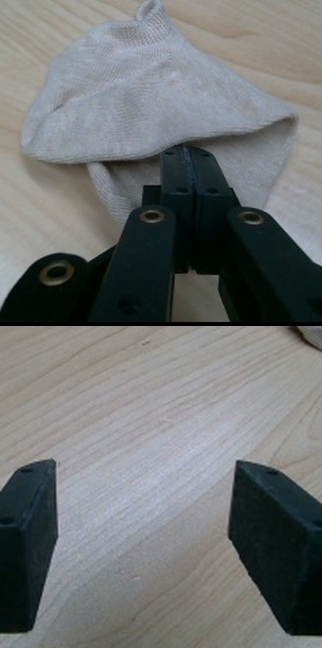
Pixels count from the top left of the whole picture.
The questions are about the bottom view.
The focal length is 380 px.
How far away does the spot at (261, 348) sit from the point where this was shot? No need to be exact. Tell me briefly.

The camera depth at the spot at (261, 348) is 24 cm.

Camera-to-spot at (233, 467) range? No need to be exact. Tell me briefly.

The spot at (233, 467) is at a depth of 19 cm.

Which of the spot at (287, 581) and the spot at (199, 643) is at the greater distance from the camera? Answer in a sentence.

Between the spot at (199, 643) and the spot at (287, 581), the one that lies farther from the camera is the spot at (199, 643).

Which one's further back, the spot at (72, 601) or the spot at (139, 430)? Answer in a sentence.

Measured from the camera, the farther of the spot at (72, 601) and the spot at (139, 430) is the spot at (139, 430).

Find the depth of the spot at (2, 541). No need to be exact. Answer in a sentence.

From the viewpoint of this photo, the spot at (2, 541) is 7 cm away.

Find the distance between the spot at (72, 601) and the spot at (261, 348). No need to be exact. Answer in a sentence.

The 3D distance between the spot at (72, 601) and the spot at (261, 348) comes to 19 cm.

